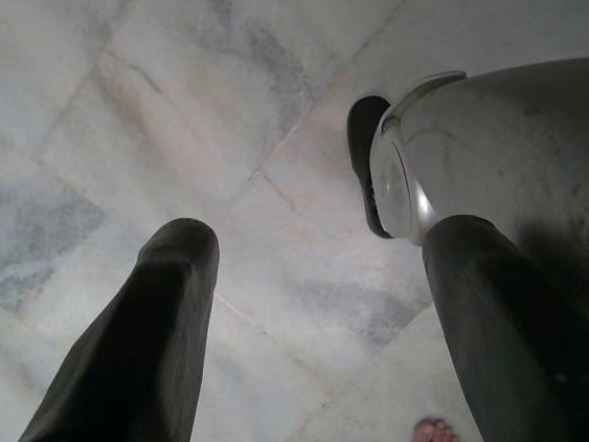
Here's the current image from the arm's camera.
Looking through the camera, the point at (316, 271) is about 61.5 cm away.
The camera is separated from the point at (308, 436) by 66.7 cm.
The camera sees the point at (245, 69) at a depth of 56.3 cm.
